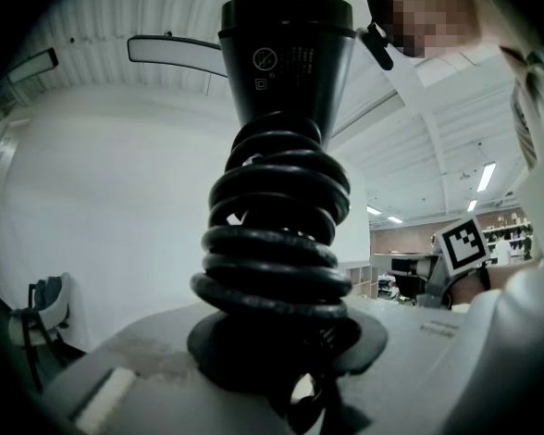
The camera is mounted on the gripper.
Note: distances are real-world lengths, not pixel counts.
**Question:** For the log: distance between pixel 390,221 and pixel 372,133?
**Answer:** Around 382.6 cm.

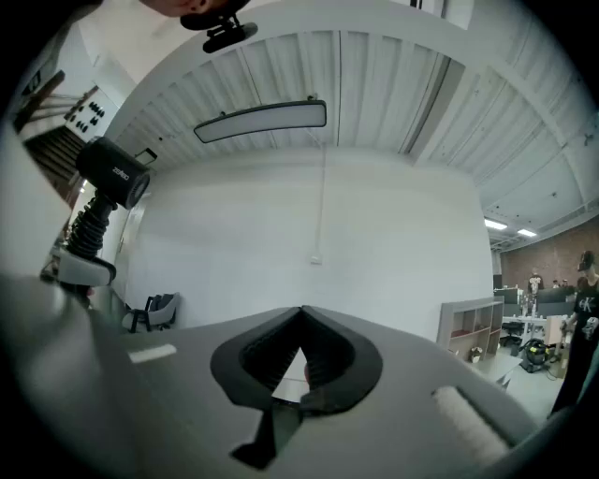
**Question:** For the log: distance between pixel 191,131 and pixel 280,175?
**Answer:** Around 131.1 cm.

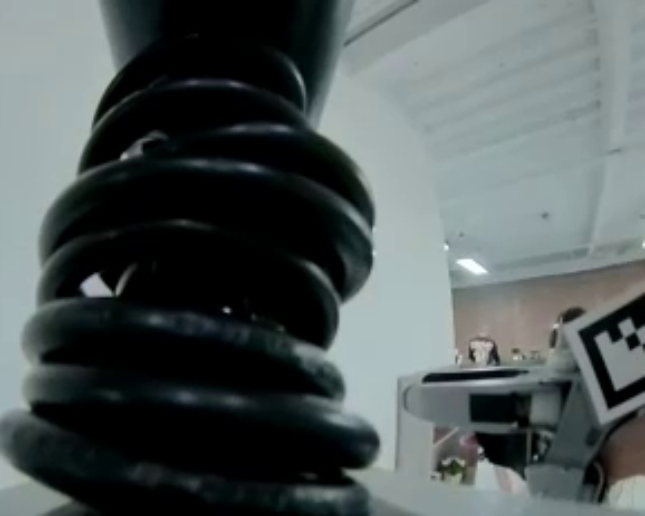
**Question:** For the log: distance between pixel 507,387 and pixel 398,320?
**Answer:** Around 131.2 cm.

